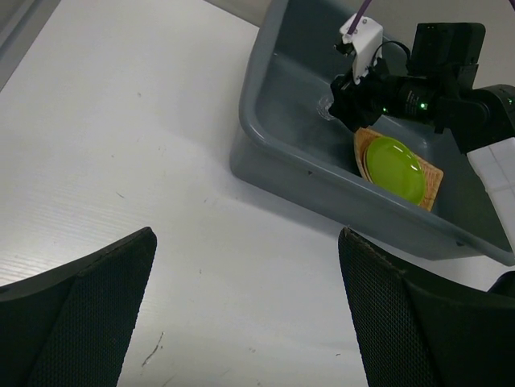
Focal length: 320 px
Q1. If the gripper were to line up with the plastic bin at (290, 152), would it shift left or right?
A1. right

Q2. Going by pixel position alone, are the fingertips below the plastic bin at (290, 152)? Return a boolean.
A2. True

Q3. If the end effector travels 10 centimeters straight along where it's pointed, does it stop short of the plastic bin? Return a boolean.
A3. True

